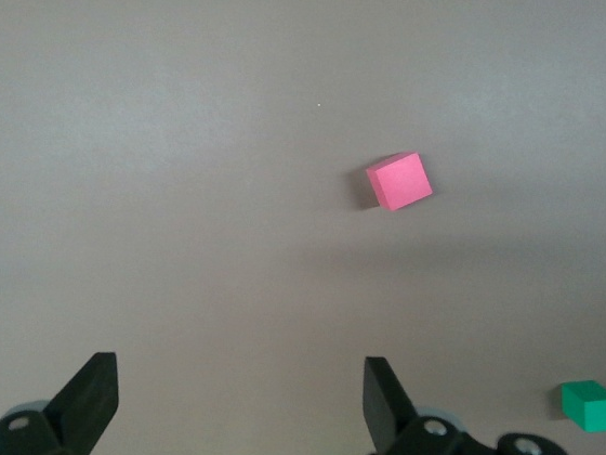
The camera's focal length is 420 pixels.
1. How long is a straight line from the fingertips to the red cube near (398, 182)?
Estimated at 44.2 cm.
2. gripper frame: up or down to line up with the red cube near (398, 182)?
It's up.
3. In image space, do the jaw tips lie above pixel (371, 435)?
Yes.
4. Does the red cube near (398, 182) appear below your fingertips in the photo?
No.
